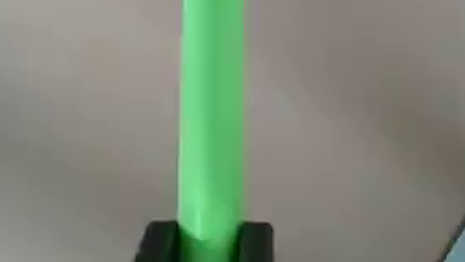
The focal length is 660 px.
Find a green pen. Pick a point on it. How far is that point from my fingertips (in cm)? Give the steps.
Where the fingertips would meet: at (211, 257), depth ≈ 15.6 cm
Green pen: at (212, 53), depth ≈ 14.6 cm
Ahead = object depth − fingertip depth = 14.6 − 15.6 = -1.0 cm
Right of the fingertips ≈ 0.1 cm
Down from the fingertips ≈ -4.9 cm
Distance = √(ahead² + right² + down²) = √((-1.0)² + 0.1² + (-4.9)²) = 5.0 cm
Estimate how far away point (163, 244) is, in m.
0.137
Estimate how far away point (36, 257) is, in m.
0.455
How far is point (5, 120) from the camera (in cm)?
44.9
